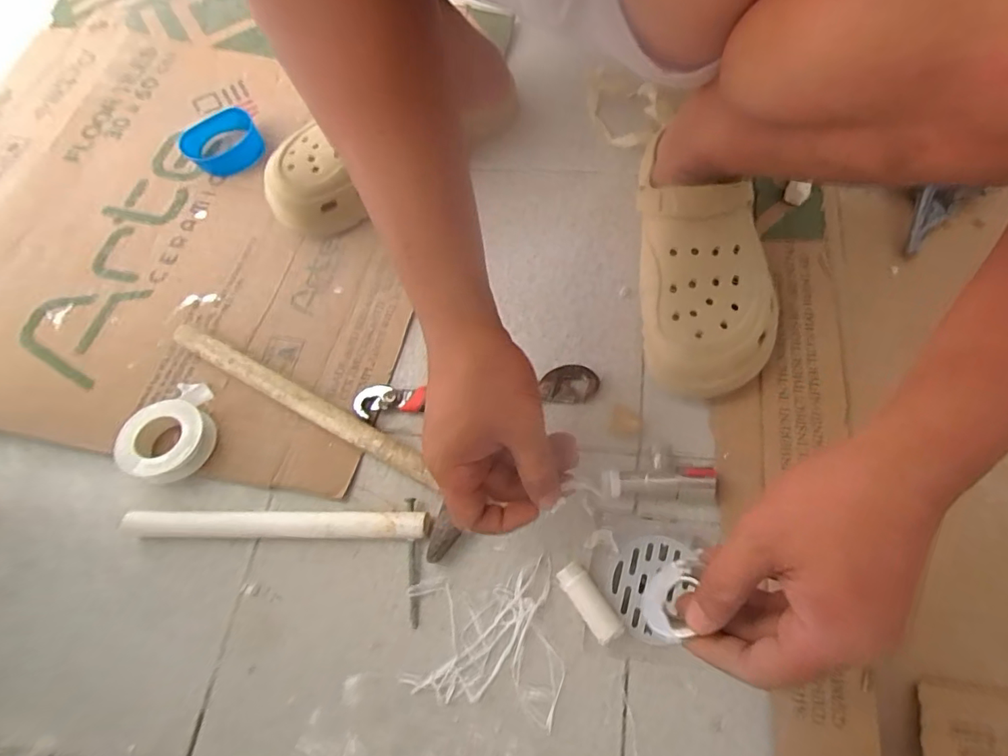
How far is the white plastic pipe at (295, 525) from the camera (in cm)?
42.0
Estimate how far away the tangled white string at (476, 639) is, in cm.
38.7
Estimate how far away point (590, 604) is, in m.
0.38
